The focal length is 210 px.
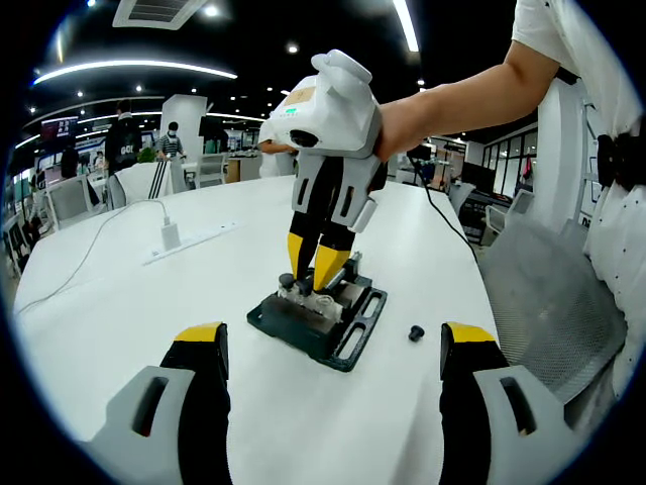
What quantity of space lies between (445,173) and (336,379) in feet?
17.300

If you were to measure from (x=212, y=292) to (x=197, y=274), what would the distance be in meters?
0.062

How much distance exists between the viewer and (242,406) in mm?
127

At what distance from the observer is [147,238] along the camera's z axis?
14.88 inches

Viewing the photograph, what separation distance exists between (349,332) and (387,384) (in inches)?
3.05

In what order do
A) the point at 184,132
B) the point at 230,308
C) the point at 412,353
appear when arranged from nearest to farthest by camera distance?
1. the point at 412,353
2. the point at 230,308
3. the point at 184,132

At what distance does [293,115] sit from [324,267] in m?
0.127

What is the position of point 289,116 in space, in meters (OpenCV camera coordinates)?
(-0.029, -0.083, 0.131)

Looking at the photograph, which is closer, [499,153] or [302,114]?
[302,114]

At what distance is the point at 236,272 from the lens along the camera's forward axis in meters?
0.325

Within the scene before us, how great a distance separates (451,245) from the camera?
54.0 centimetres

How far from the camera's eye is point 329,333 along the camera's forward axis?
0.590 ft

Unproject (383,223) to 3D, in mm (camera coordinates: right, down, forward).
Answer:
(163, -37, 654)

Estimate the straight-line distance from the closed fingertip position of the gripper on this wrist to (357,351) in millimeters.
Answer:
110

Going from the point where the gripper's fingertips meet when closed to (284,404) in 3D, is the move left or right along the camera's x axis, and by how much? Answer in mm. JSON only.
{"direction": "left", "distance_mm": 44}

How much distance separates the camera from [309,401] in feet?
0.475

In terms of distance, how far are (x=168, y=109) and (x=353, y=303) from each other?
6.509 metres

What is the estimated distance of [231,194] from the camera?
0.864 metres

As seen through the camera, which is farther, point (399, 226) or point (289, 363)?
point (399, 226)

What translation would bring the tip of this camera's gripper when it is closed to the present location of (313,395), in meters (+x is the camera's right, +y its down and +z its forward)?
(-0.019, 0.085, 0.036)

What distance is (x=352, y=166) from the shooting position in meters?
0.173

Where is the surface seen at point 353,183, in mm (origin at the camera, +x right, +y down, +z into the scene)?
(19, -43, 173)

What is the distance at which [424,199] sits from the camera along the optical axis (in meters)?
1.214

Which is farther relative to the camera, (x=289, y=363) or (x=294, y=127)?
(x=289, y=363)

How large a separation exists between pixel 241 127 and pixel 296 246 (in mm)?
7008

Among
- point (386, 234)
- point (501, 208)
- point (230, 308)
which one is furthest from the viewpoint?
point (501, 208)

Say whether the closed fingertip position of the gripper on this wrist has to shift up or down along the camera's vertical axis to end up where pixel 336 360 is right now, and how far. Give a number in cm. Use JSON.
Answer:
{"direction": "down", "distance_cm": 6.6}
